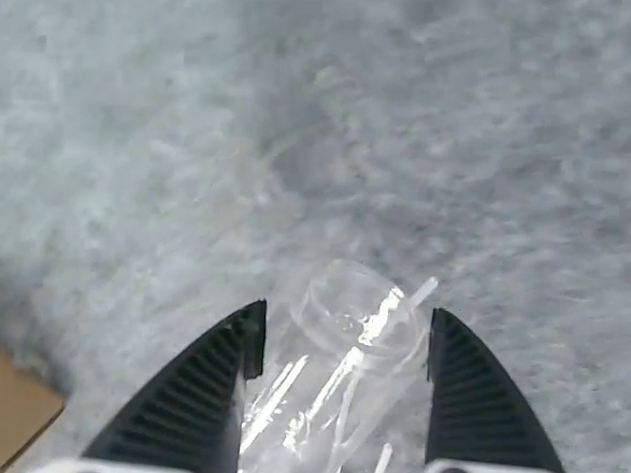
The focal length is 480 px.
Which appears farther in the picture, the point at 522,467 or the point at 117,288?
the point at 117,288

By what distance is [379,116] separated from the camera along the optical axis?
15.2cm

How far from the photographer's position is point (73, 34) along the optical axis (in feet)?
0.529

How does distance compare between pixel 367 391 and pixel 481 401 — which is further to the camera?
pixel 367 391

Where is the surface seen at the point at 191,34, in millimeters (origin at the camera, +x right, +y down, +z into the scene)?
(-39, -64, 156)

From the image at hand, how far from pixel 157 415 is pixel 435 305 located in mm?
102

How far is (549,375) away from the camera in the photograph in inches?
6.49

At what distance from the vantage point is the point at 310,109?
6.12 inches

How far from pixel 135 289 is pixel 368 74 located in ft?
0.364

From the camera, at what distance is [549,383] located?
16.5 centimetres

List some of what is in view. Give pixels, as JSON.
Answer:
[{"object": "clear bottle", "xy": [354, 344]}]

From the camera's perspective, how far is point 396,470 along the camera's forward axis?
0.587ft

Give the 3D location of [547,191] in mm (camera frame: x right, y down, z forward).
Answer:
(73, -14, 151)

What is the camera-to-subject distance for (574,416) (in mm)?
166

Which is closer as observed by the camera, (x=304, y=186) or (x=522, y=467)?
(x=522, y=467)

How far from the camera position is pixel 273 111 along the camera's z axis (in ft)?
0.517

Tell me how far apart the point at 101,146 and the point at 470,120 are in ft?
0.403

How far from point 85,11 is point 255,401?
0.145 meters
